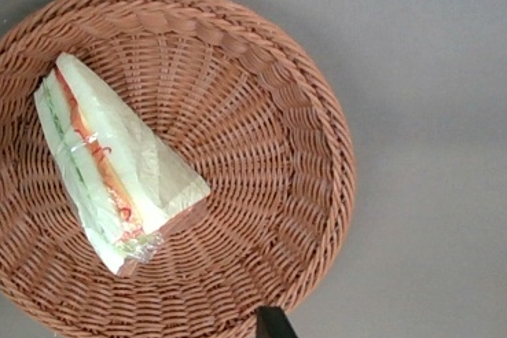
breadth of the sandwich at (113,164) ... 71 millimetres
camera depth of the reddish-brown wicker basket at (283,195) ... 421 millimetres
